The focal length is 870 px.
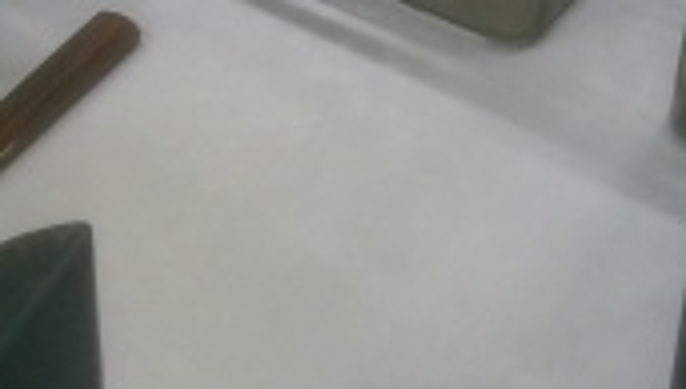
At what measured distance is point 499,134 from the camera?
240 mm

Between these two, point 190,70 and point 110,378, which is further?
point 190,70

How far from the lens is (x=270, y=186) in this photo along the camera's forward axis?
24.0 cm

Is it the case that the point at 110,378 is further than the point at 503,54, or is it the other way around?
the point at 503,54

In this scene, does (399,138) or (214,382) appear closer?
(214,382)

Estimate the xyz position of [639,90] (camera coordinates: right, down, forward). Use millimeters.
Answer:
(81, -28, 243)

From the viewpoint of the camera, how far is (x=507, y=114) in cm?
24.5

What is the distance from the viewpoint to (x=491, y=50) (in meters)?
0.26

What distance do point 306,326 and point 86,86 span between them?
11.7 centimetres

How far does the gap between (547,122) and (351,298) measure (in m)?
0.07

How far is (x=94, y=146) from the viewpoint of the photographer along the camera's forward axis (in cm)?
26.0

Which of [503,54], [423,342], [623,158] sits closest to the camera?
[423,342]

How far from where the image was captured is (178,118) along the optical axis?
0.26 meters

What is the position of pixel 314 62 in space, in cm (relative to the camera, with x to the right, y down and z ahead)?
(-0.9, -4.1, 26.9)

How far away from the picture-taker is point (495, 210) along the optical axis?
0.22 meters

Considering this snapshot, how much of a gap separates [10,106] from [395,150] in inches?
4.65

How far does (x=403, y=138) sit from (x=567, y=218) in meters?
0.05

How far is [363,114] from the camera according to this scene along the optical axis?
9.94 inches

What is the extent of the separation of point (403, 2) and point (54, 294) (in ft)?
0.70

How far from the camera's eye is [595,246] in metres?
0.21

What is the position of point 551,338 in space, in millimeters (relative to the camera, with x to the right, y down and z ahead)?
(47, 33, 199)

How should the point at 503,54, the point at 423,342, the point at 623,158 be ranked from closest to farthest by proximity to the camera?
the point at 423,342 < the point at 623,158 < the point at 503,54

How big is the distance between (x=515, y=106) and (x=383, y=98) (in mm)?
38
